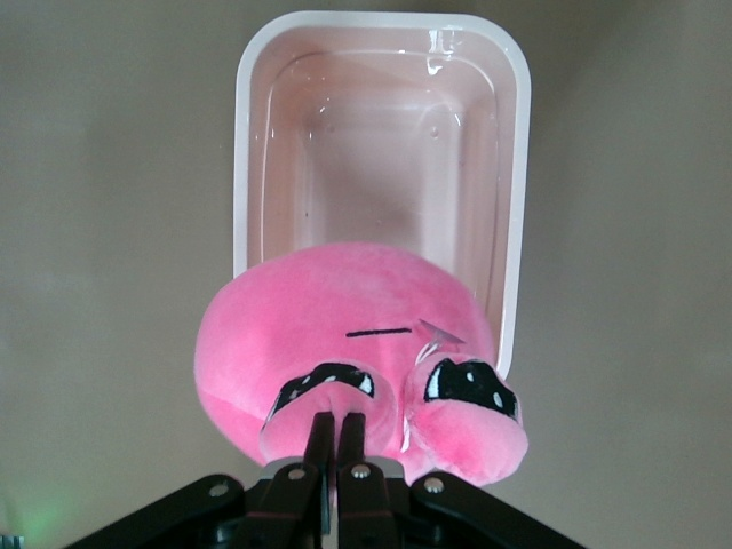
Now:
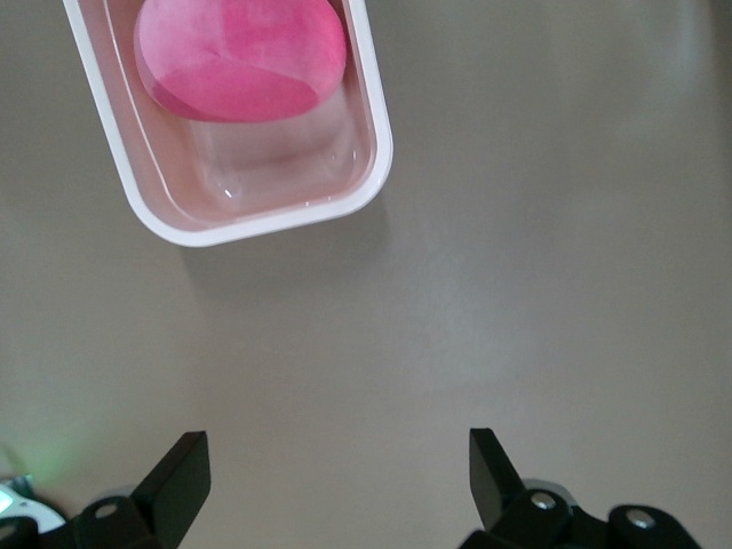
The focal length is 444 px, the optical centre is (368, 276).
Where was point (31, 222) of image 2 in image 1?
[111, 296]
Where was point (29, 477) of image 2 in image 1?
[21, 539]
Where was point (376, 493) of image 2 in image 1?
out of view
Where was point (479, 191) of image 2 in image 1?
[558, 382]
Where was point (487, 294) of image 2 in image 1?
[538, 480]
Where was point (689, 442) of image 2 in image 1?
out of view
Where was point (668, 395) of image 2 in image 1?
out of view
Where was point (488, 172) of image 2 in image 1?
[571, 366]
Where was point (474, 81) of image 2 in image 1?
[580, 280]
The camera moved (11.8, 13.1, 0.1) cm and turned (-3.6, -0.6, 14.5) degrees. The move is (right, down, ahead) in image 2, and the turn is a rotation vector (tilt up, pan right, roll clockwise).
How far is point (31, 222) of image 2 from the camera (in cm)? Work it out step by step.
Same point in image 1: (111, 296)
Lens distortion: small
Without the rotation = (111, 296) rotated by (3.6, 0.6, -14.5) degrees = (128, 331)
Disparity in y = 331 - 222 = 109 px
Pixels from centre = 331 - 276 = 55 px
Depth = (focal length * move down - pixels from centre * move ahead) / disparity = (444 * 13.1 - 55 * 0.1) / 109 = (5816.4 - 5.5) / 109 = 5810.9 / 109 = 53.3 cm
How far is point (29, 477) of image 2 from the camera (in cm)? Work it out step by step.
Same point in image 1: (21, 539)
Lens distortion: small
Without the rotation = (21, 539) rotated by (3.6, 0.6, -14.5) degrees = (111, 574)
Disparity in y = 574 - 477 = 97 px
Pixels from centre = 574 - 276 = 298 px
Depth = (focal length * move down - pixels from centre * move ahead) / disparity = (444 * 13.1 - 298 * 0.1) / 97 = (5816.4 - 29.8) / 97 = 5786.6 / 97 = 59.7 cm
